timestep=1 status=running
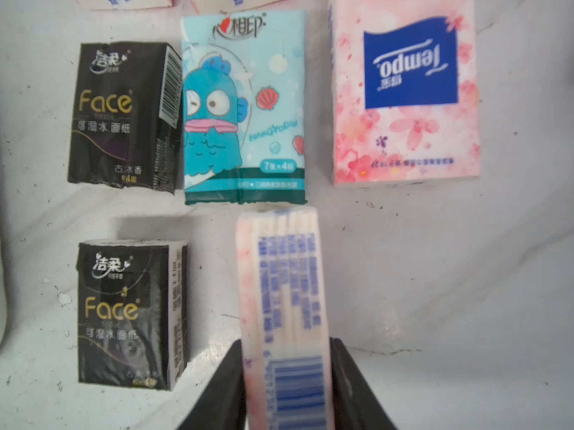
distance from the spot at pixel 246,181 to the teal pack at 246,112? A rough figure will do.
25 mm

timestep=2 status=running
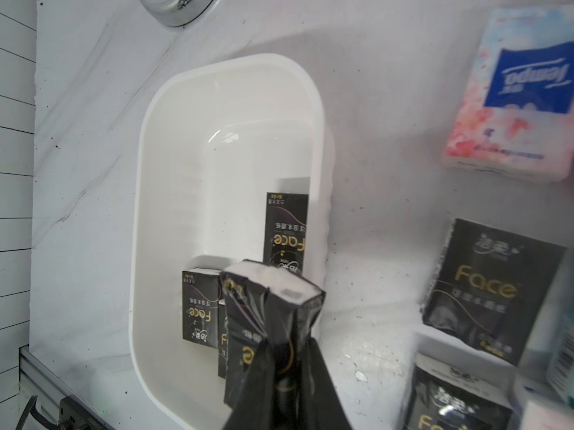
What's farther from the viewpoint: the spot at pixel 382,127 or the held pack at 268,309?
the spot at pixel 382,127

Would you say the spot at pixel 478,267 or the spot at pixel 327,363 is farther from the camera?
the spot at pixel 327,363

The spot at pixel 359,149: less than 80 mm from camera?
no

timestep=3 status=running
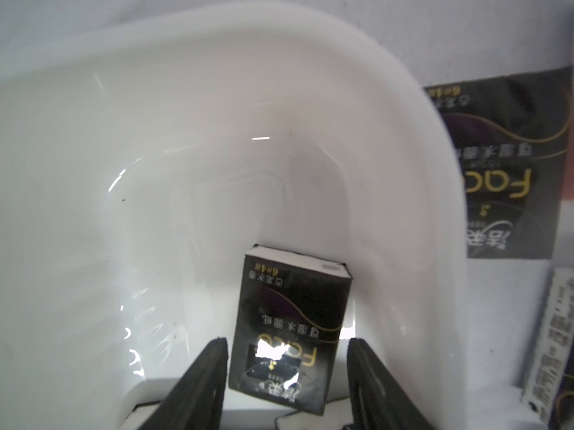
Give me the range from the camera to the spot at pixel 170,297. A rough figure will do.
135 mm

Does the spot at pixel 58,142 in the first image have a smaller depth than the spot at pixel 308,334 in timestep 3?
no

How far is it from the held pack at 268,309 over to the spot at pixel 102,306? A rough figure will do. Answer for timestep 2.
386 mm

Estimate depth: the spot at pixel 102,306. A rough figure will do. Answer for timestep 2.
351 mm

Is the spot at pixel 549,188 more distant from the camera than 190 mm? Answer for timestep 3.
no

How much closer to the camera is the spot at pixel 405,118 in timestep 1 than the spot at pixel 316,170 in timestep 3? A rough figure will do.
26 mm

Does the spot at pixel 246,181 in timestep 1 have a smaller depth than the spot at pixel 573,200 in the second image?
yes

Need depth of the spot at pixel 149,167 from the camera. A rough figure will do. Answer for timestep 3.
125 mm

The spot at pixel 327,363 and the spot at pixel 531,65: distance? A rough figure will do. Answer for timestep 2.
214 mm

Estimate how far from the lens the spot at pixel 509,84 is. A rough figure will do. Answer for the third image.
81 mm

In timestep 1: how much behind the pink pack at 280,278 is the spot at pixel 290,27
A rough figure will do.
25 mm

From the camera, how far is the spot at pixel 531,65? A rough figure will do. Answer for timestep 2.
116 mm

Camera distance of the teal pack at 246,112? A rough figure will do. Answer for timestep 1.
95 mm

